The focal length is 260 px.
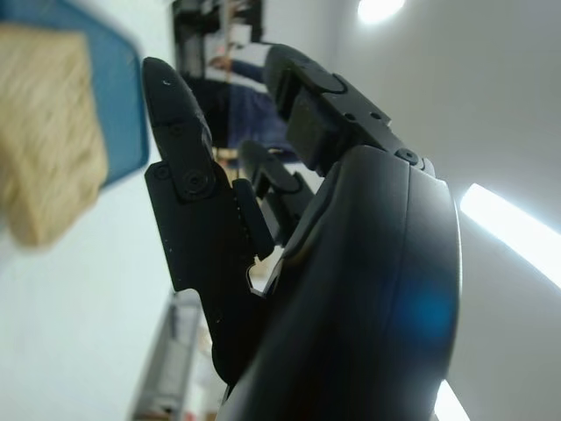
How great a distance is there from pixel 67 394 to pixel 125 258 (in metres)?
0.16

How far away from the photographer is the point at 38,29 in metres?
0.18

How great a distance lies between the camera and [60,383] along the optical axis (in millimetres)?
233

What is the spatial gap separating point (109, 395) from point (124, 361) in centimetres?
5.3

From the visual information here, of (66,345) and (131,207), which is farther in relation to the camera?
(131,207)

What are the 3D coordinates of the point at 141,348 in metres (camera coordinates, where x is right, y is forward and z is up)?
(-0.228, 0.457, -0.245)

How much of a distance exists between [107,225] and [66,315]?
0.342 ft

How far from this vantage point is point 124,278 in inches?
14.45

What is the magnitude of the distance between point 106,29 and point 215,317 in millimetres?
351

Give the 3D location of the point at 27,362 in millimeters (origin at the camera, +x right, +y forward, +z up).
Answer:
(-186, 193, -118)

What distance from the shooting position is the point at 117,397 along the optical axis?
1.167 ft

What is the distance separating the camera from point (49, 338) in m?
0.22

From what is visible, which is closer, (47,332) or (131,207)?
(47,332)

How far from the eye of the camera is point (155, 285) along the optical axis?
51.9cm

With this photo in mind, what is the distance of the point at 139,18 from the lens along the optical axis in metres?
0.37

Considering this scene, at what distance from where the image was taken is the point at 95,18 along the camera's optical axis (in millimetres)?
260

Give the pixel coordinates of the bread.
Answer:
(45, 131)
